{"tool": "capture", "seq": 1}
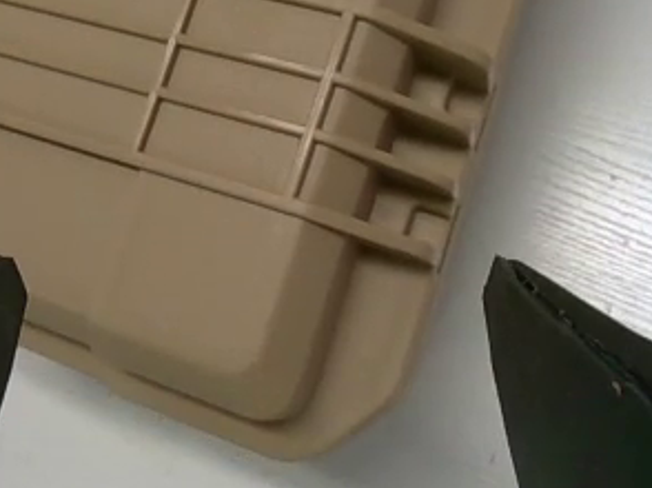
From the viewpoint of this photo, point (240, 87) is 0.233 m away.
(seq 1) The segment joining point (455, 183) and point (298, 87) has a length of 0.051 m.
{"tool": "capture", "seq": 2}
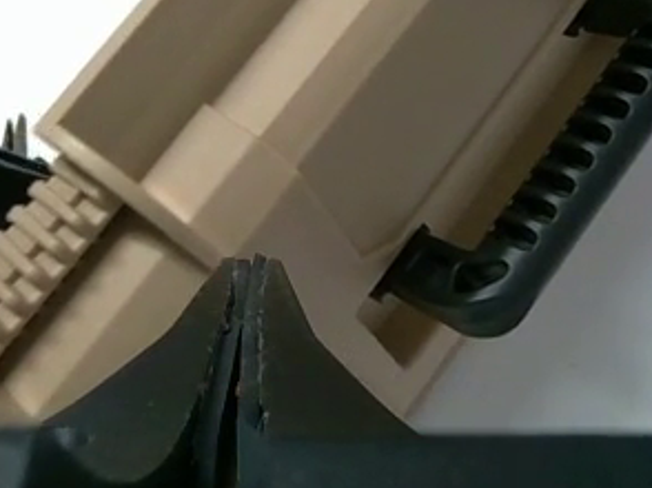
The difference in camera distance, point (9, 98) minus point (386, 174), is 0.624 m.
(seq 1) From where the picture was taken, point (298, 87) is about 0.230 m away.
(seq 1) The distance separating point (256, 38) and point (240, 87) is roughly 0.014 m.
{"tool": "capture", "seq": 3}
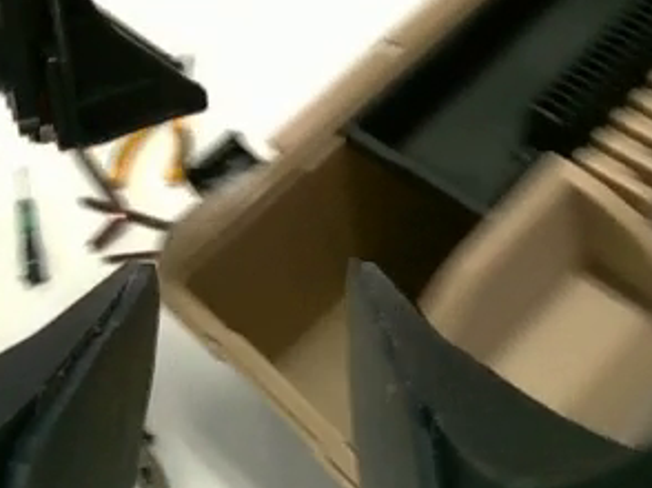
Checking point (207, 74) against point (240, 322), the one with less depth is point (240, 322).
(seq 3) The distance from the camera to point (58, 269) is 0.765 m.
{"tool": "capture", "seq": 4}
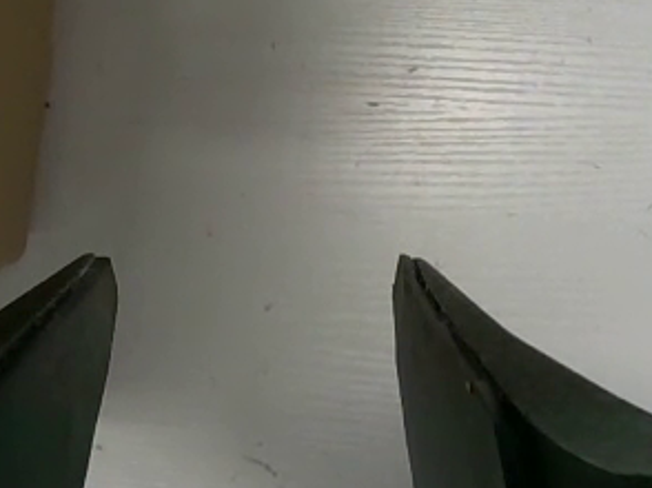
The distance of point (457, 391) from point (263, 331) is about 0.283 m.
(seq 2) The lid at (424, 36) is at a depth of 0.223 m.
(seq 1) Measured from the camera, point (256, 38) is 0.234 m away.
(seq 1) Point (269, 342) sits 0.228 m from the camera.
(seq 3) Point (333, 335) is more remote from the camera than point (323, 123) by 0.108 m.
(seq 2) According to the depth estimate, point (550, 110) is 0.296 m from the camera.
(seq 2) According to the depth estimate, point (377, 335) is 0.291 m from the camera.
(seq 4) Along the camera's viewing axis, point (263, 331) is 0.379 m out.
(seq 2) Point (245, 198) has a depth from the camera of 0.203 m.
